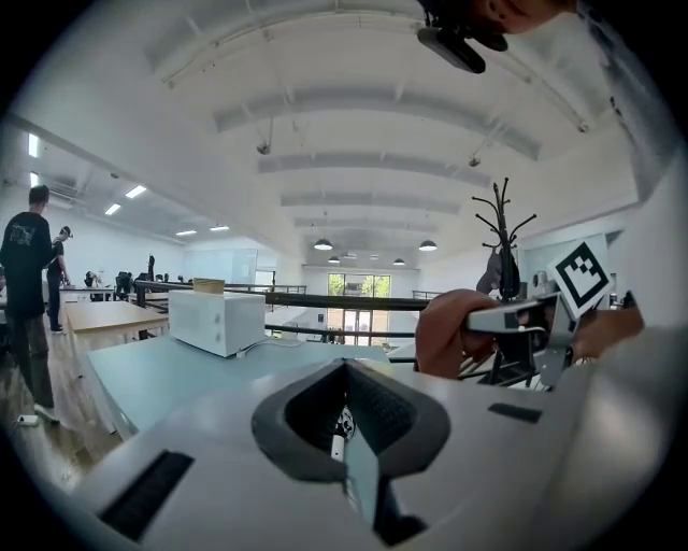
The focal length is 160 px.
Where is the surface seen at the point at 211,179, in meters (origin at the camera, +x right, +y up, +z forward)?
(-2.309, 1.711, 2.117)

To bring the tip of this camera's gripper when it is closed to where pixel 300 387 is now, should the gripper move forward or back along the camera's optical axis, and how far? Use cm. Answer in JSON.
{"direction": "back", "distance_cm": 4.0}

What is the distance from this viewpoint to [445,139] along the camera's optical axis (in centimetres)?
220.6

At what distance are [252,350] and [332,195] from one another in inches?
186.53

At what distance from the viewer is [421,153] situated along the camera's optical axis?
2725 millimetres

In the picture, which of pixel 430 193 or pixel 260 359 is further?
pixel 430 193

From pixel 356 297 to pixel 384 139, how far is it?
3232 mm

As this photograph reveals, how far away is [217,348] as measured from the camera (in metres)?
0.546

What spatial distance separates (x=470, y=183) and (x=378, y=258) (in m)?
3.949

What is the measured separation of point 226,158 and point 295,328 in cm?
349.3

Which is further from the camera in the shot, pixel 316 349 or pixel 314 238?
pixel 314 238

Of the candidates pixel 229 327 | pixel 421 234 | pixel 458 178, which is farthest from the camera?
pixel 421 234

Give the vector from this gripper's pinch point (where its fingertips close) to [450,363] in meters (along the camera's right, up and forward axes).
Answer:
(0.127, -0.055, 0.058)

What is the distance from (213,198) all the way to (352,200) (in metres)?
3.521

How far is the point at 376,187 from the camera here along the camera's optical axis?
4033 mm

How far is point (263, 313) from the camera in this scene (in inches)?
32.45

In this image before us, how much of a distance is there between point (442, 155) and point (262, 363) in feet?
14.171

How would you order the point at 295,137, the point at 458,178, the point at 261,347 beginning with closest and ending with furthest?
the point at 261,347
the point at 295,137
the point at 458,178

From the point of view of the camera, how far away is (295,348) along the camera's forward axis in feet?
2.597

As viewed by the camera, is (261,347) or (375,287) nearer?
(261,347)

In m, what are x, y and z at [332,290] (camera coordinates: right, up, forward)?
(-0.406, -0.506, 6.167)

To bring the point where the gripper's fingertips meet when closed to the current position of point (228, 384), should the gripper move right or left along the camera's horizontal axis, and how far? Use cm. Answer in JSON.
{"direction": "left", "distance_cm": 37.5}

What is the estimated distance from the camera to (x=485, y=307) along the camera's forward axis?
0.177 m

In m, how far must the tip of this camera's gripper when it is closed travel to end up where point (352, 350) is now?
0.776

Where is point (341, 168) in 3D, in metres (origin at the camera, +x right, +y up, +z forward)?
(-0.046, 2.496, 3.329)

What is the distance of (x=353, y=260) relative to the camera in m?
6.303

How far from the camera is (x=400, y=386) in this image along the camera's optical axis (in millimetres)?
68
